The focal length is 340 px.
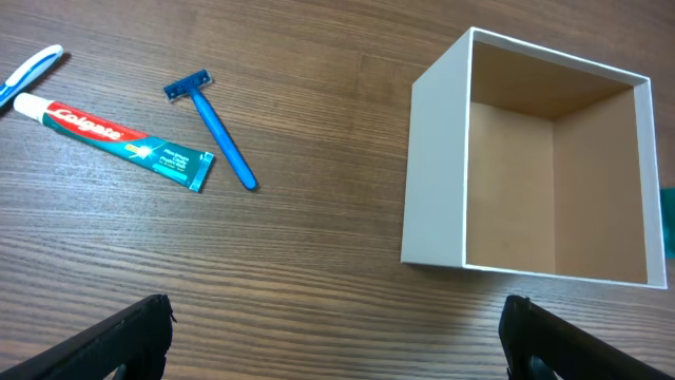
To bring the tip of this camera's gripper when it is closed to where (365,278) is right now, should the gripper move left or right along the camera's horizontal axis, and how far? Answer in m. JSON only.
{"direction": "right", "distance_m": 0.026}

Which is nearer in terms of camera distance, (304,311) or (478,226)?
(304,311)

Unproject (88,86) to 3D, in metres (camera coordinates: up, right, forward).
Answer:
(0.088, -0.210, 0.285)

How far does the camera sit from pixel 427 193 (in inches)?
11.35

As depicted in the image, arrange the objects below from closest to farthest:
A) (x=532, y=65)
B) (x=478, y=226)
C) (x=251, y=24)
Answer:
(x=532, y=65) < (x=251, y=24) < (x=478, y=226)

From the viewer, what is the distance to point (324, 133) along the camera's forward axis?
0.329 metres

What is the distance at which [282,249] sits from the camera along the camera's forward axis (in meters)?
0.301

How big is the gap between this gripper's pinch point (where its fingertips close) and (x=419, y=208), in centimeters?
21.9

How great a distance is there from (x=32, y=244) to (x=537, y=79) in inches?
17.68

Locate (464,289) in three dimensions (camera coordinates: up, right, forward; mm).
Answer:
(-97, 125, 336)

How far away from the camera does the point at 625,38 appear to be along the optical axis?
458 millimetres

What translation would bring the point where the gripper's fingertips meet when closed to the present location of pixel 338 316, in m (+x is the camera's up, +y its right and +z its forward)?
(-0.077, 0.001, 0.208)

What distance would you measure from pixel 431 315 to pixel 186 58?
32.9cm

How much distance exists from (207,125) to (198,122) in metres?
0.016

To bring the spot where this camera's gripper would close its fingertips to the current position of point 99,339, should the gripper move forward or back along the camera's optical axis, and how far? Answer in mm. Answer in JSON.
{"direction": "back", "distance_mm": 27}

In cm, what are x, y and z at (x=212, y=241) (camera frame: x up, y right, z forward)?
(-4.2, -10.6, 28.8)

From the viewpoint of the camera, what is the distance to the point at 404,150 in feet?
1.138

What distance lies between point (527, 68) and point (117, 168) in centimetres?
36.4

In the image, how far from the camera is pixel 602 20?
0.452 m

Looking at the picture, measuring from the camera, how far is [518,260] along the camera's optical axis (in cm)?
35.7

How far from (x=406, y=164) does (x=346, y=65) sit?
11.7cm

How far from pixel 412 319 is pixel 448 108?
19.2 cm

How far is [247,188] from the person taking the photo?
29.7cm

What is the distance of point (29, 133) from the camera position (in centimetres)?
26.9

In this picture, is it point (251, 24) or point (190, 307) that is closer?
point (190, 307)

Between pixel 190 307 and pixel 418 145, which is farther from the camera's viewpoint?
pixel 418 145

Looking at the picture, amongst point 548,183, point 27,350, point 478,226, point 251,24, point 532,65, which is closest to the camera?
point 27,350
